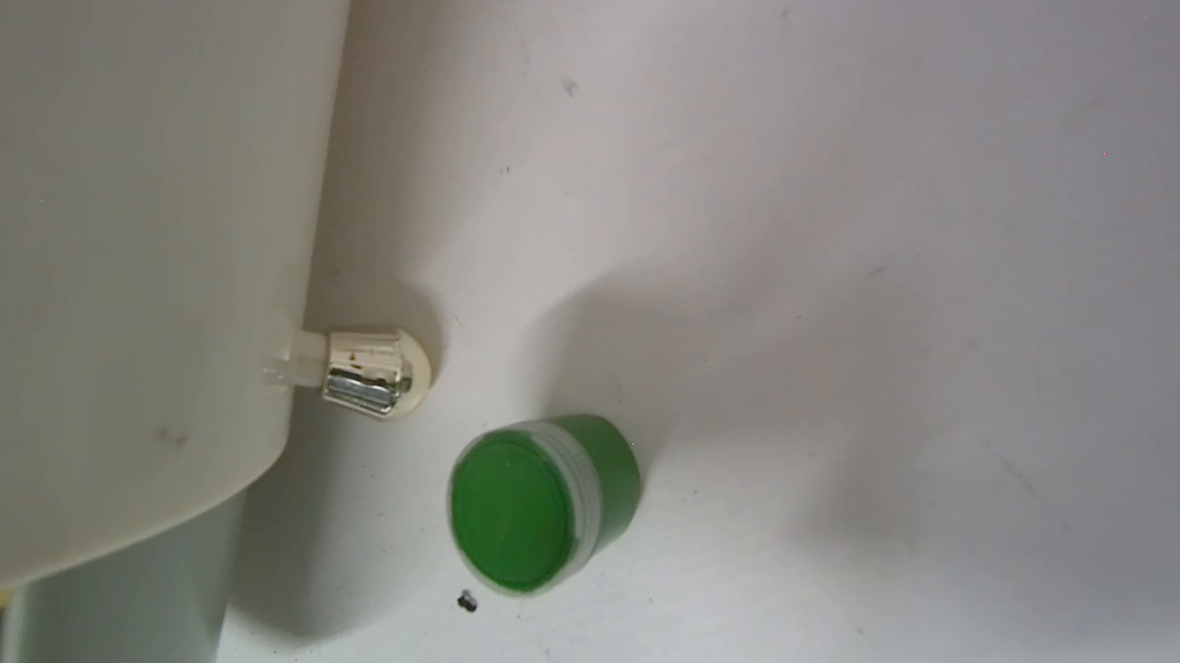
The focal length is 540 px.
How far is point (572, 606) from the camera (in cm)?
14.2
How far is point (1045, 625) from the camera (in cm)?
9.9
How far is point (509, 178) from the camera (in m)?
0.138
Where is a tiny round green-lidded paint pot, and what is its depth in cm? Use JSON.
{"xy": [546, 479], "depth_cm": 10.5}
